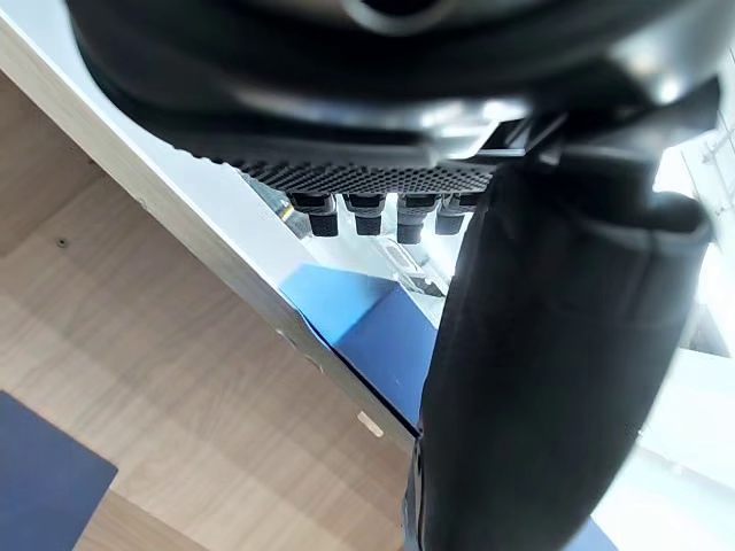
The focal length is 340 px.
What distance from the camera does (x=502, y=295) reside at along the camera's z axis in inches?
2.03

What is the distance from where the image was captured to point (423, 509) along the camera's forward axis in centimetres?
7.4

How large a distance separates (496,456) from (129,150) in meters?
0.198

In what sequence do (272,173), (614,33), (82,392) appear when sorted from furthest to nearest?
(82,392), (272,173), (614,33)

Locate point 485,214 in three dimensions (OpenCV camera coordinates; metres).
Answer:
(0.016, -0.012, 0.053)

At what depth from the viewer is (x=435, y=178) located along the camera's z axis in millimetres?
72

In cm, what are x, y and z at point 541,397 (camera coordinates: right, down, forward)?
(2.4, 1.6, 5.1)

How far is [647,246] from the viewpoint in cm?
4.3

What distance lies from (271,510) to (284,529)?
44mm

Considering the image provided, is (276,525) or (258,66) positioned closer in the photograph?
(258,66)

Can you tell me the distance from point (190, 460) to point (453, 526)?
547 millimetres

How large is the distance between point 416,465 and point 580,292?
0.181 feet

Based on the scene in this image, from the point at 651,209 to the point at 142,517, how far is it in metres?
0.644

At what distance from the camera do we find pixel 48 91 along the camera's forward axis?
0.534 ft

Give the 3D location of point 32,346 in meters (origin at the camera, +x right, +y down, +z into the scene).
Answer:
(-0.419, 0.065, 0.403)

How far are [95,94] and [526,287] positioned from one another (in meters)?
0.198

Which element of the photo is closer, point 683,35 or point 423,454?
point 683,35

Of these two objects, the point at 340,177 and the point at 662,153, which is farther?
the point at 340,177

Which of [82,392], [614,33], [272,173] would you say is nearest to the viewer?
[614,33]

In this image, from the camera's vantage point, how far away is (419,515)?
0.254 ft

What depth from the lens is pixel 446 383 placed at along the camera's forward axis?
63 mm

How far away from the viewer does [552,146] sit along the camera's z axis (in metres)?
0.046

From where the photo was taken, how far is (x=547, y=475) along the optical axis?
0.183 ft
